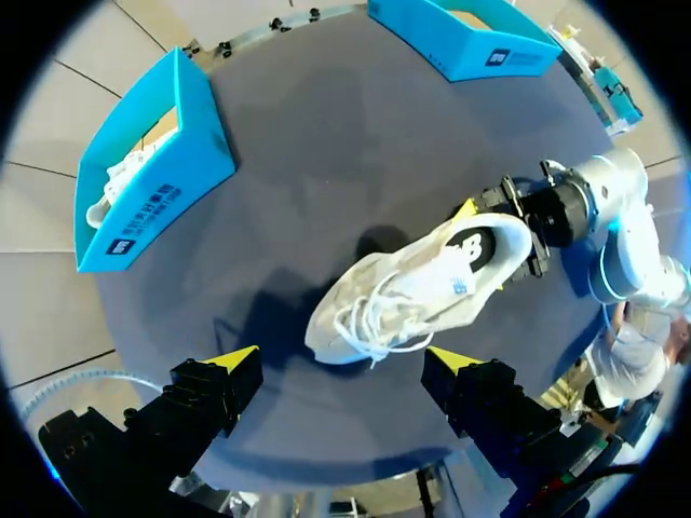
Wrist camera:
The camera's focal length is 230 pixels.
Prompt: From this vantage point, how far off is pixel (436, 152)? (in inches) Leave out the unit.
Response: 11.5

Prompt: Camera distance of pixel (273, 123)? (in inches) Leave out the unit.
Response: 12.1

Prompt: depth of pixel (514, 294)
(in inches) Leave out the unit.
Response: 11.3

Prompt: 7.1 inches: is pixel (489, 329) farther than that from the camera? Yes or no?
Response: yes

